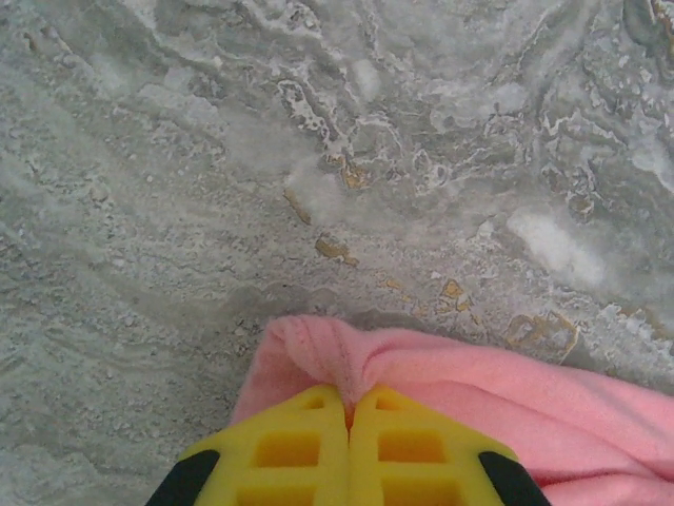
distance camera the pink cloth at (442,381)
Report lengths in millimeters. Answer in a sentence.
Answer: Its depth is about 106 millimeters.
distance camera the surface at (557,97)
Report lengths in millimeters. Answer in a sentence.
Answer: Its depth is about 114 millimeters.
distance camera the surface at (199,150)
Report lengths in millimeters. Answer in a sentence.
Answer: Its depth is about 100 millimeters.
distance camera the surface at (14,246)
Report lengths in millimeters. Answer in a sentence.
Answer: Its depth is about 94 millimeters.
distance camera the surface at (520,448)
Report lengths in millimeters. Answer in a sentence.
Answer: Its depth is about 109 millimeters.
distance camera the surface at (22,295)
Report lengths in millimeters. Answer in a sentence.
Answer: Its depth is about 95 millimeters.
